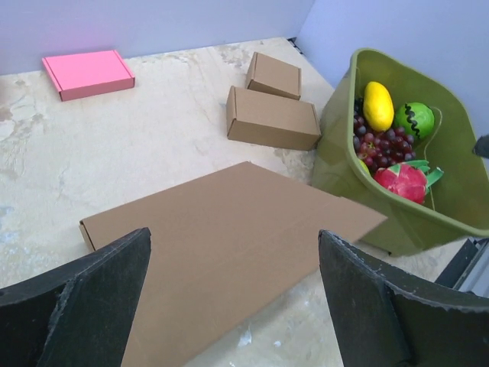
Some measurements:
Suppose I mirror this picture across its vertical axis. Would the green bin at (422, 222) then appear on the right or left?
left
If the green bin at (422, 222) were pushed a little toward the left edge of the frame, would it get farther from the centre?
no
